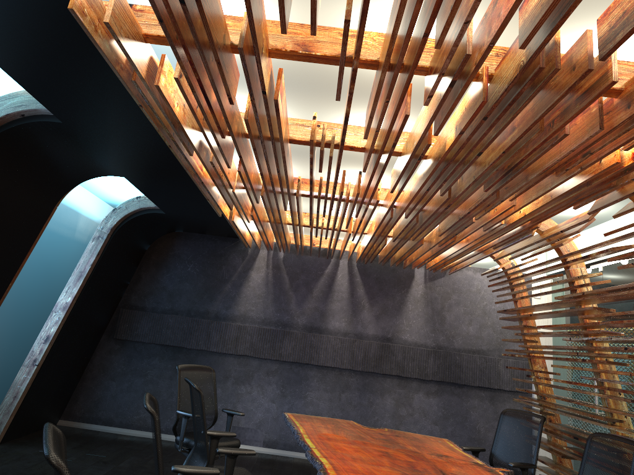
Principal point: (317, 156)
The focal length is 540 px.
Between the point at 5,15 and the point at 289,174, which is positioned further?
the point at 289,174

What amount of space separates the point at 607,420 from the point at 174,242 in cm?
644

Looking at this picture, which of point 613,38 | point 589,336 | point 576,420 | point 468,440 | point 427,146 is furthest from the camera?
point 468,440

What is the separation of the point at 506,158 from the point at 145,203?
5289 mm

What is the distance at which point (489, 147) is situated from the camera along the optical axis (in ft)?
12.4

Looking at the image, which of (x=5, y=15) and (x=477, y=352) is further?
(x=477, y=352)

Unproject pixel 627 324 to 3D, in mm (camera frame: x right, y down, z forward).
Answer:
(2531, 1373, 4427)

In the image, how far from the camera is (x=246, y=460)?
7.33 metres

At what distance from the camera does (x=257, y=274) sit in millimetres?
8752

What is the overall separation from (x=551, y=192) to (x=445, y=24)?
263 cm

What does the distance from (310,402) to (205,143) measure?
538 centimetres

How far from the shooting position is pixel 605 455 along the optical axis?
4.20 m

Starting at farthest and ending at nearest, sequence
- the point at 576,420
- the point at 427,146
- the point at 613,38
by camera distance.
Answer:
the point at 576,420 → the point at 427,146 → the point at 613,38

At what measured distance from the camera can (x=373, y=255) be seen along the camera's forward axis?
8335mm

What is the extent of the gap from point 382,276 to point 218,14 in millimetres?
6888

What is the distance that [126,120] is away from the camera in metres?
4.12

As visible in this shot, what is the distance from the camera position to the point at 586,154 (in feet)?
11.1

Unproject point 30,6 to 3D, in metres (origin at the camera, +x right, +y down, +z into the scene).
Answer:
(-1.43, -0.75, 2.72)

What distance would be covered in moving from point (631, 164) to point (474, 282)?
5.76 m

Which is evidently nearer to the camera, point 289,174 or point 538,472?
point 289,174

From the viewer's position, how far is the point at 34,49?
10.4 feet

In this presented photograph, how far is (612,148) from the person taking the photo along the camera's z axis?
3.21 m

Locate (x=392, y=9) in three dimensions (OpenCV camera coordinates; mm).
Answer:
(339, -655, 2425)
